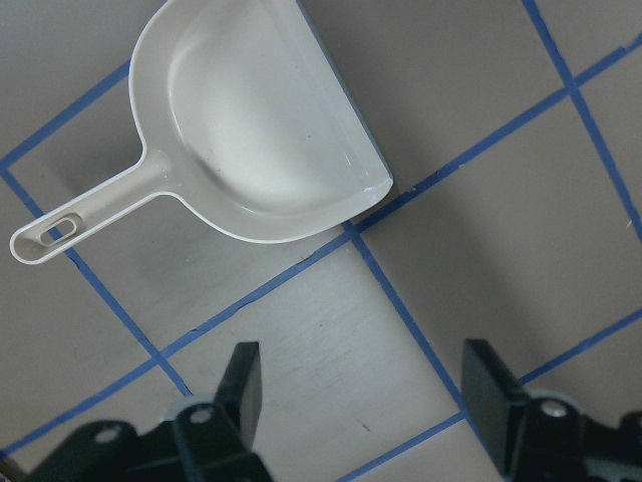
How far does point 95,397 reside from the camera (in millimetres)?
494

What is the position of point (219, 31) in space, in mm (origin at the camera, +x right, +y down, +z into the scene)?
(-94, -177, 399)

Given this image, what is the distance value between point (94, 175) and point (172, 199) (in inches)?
2.89

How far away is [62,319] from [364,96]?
14.52 inches

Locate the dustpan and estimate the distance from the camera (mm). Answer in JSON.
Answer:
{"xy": [250, 131], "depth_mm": 423}

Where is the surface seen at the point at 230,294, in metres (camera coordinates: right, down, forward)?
(-0.099, 0.055, 0.468)

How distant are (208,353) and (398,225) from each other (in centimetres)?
23.5

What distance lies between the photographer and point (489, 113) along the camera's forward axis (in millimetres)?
429

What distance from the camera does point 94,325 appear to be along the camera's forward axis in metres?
0.47

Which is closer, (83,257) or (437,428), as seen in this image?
(83,257)

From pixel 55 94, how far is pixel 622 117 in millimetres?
516

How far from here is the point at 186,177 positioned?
0.42 metres

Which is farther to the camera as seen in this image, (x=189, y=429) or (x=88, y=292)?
(x=88, y=292)

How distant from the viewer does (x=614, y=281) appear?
47.3 cm

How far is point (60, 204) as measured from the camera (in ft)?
1.45

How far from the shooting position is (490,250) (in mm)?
462

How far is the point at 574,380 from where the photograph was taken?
0.50 metres

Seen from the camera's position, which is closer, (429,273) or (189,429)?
(189,429)
